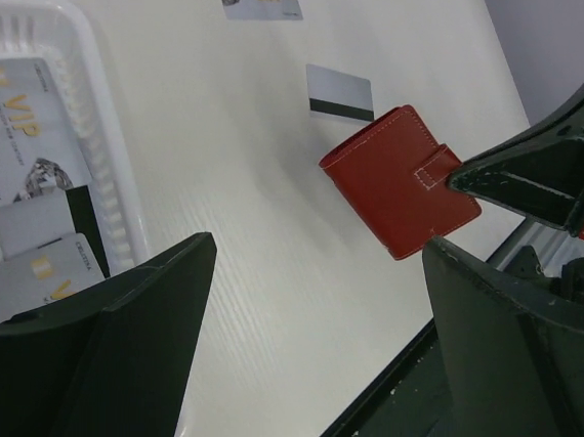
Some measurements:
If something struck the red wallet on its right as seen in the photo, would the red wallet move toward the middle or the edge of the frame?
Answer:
The middle.
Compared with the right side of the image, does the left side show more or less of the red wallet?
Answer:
Less.
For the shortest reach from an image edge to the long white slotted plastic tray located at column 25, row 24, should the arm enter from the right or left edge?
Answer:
Left.
